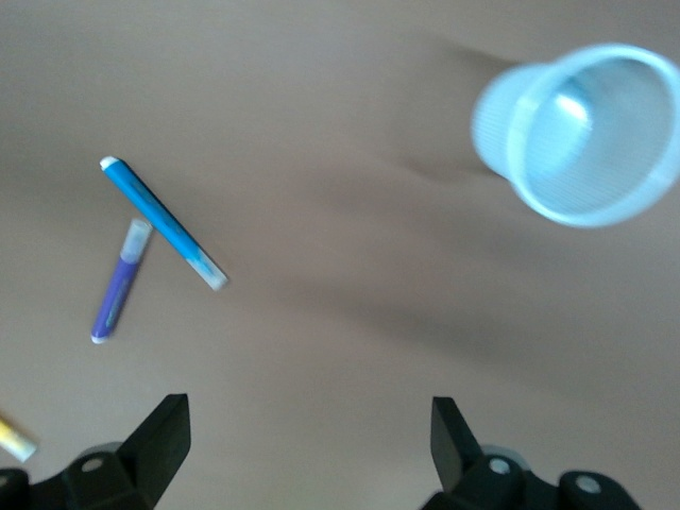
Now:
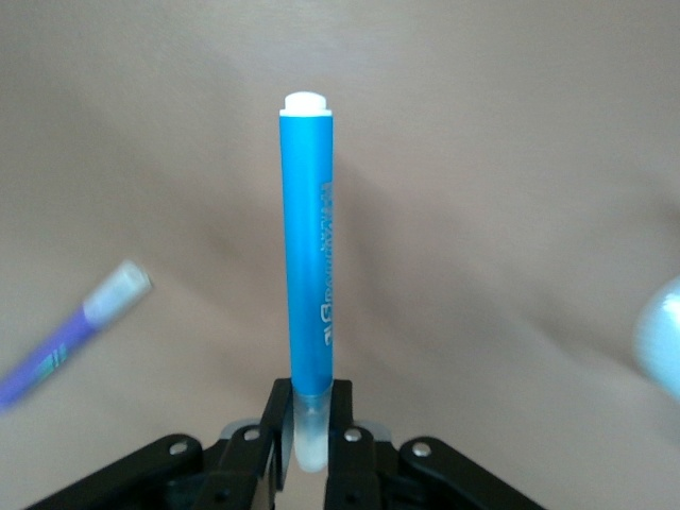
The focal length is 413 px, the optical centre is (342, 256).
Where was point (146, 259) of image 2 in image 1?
[144, 213]
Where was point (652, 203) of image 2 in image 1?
[439, 51]
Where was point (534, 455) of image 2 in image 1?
[444, 258]
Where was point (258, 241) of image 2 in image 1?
[204, 176]
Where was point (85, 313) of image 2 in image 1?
[123, 258]
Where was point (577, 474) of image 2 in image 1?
[480, 262]
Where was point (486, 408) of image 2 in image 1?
[395, 236]
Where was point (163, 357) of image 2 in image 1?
[180, 273]
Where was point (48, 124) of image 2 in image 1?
[56, 150]
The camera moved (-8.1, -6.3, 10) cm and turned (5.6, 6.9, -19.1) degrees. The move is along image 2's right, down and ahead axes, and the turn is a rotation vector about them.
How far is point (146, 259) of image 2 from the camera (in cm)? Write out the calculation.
Match in image 1: (144, 213)
Lens distortion: small
Without the rotation = (144, 213) rotated by (-5.6, -6.9, 19.1) degrees = (103, 177)
Shift in y = 177 - 259 = -82 px
Pixels from centre = 177 - 256 = -79 px
Depth = (focal length · move down - pixels from centre · move ahead) / shift = (413 · (-6.3) - (-79) · 10) / (-82) = (-2601.9 - (-790)) / (-82) = -1811.9 / (-82) = 22.1 cm
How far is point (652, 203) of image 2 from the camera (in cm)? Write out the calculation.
Match in image 1: (439, 51)
Lens distortion: small
Without the rotation = (439, 51) rotated by (-5.6, -6.9, 19.1) degrees = (437, 135)
Shift in x = 437 - 652 = -215 px
Pixels from centre = 437 - 342 = 95 px
Depth = (focal length · move right - pixels from centre · move ahead) / shift = (413 · (-8.1) - 95 · 10) / (-215) = (-3345.3 - 950) / (-215) = -4295.3 / (-215) = 20.0 cm
